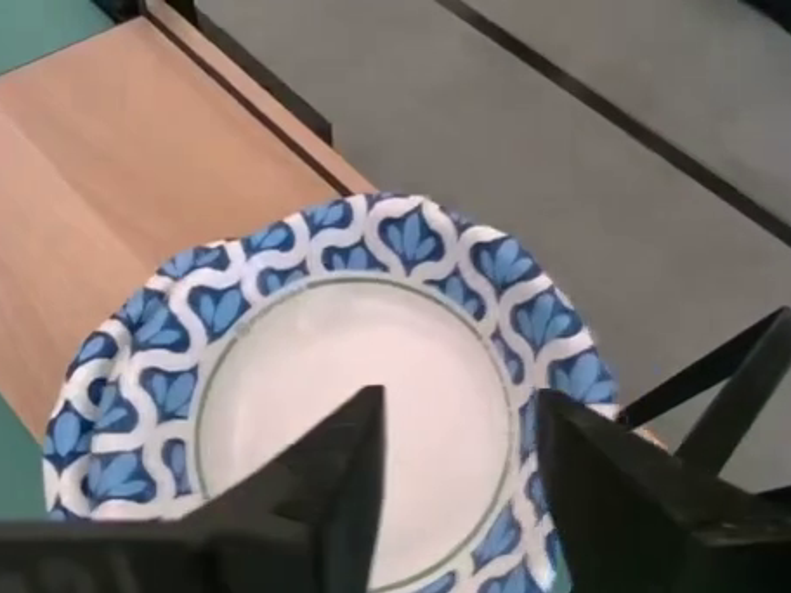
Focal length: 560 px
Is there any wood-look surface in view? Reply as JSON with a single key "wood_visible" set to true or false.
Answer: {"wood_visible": true}
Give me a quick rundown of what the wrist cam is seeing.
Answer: A round piece with a pale, plain center and a wavy blue-and-white patterned rim fills much of the view. It sits partly over a light wood board, with green surface showing at the left and a gray area with dark lines at the upper right. Dark, blurry gripper fingers show at the bottom.
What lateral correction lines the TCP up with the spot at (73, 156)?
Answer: 226mm to the left
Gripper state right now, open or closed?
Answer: Open, fingers apart
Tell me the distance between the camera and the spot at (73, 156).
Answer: around 352mm
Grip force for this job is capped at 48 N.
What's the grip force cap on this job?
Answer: The grip force cap is 48 N.
